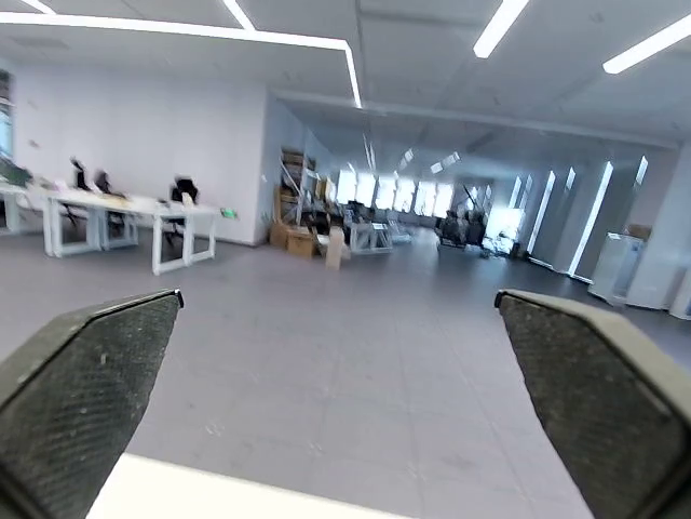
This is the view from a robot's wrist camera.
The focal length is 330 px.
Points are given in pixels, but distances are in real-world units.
distance from the point at 510,307 to the point at 83,487:
4.5 in.
the point at 510,307 observed depth:
3.7 in.
farther of the point at 406,465 and the point at 83,487:
The point at 406,465.
